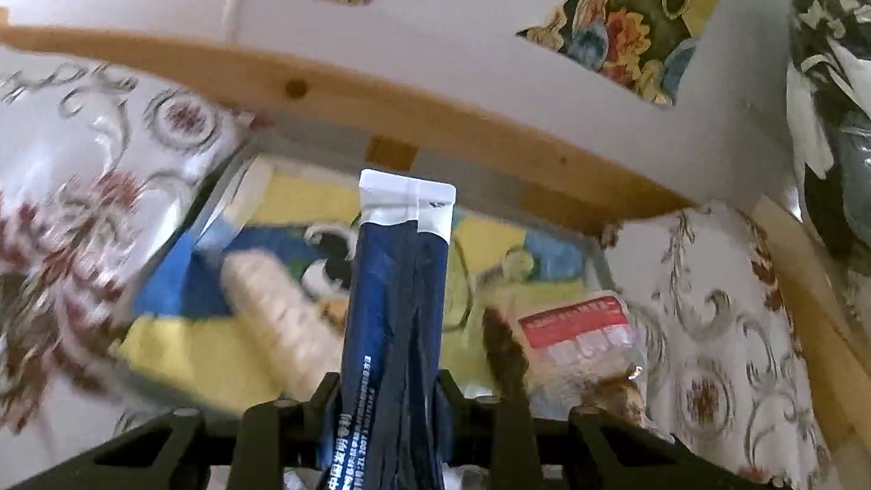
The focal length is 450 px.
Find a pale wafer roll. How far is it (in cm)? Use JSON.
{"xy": [299, 346], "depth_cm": 25.2}
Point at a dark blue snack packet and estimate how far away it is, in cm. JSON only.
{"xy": [384, 454], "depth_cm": 11.9}
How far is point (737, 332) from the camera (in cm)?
32.2
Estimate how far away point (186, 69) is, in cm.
36.9
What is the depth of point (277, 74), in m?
0.387
